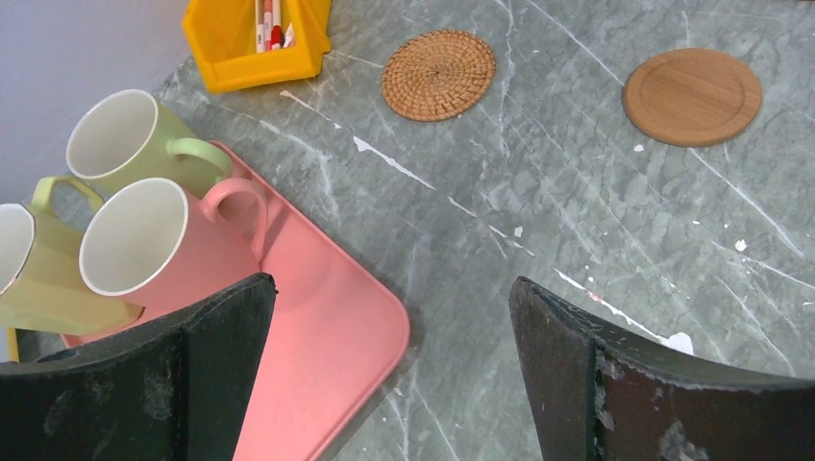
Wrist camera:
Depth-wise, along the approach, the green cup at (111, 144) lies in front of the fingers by 7 inches.
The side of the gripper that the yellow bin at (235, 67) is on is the left.
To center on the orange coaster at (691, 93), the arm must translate right.
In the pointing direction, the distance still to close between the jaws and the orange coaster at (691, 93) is 8 inches.
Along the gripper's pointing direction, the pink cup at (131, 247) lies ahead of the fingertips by 4 inches.
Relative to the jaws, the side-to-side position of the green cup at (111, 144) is 9 inches to the left.
